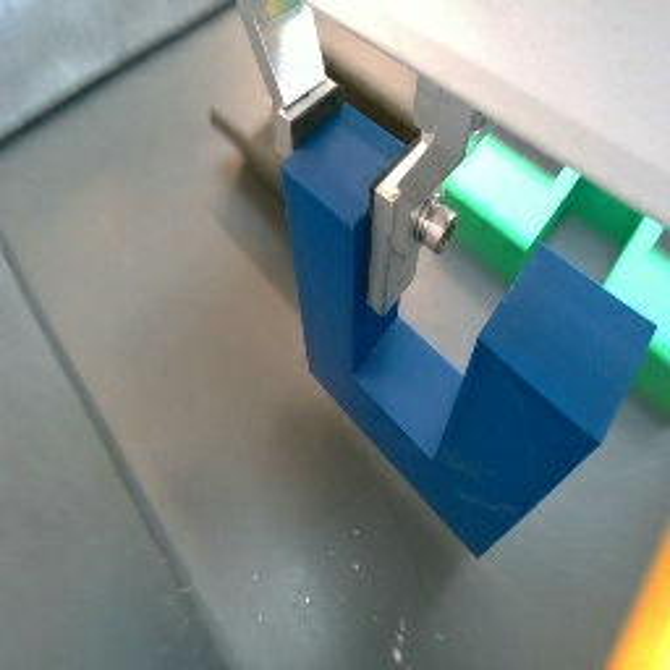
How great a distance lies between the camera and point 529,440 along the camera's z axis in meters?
0.10

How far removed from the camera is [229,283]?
0.882 feet

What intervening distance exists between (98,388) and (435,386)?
194 millimetres

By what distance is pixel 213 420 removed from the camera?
0.23m

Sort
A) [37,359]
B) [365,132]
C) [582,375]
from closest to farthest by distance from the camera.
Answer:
[582,375]
[365,132]
[37,359]

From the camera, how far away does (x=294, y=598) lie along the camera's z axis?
7.54 inches

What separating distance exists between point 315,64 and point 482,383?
0.09 meters

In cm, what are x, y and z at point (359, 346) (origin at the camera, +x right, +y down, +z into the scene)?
(1.3, 0.4, 16.3)

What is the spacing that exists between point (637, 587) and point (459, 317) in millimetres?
132

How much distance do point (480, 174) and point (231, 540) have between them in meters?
0.22

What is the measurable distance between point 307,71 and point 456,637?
0.609ft

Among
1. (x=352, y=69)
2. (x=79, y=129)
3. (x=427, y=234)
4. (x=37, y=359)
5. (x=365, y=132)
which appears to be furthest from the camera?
(x=79, y=129)

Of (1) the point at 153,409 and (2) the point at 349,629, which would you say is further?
(1) the point at 153,409

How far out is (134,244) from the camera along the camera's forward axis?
28.6cm

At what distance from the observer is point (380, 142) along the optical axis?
131mm

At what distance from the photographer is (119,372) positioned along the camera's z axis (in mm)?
244

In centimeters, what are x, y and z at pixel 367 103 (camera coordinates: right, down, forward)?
(2.7, -11.9, 27.8)

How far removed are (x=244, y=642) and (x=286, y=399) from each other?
93mm

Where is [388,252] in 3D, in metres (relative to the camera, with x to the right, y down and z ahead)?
(0.018, -0.018, 0.122)

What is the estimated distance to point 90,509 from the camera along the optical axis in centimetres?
18.7

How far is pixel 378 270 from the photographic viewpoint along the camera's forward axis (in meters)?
0.13

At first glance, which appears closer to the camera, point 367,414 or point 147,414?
point 367,414

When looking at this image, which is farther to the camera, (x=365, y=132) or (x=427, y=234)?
(x=365, y=132)
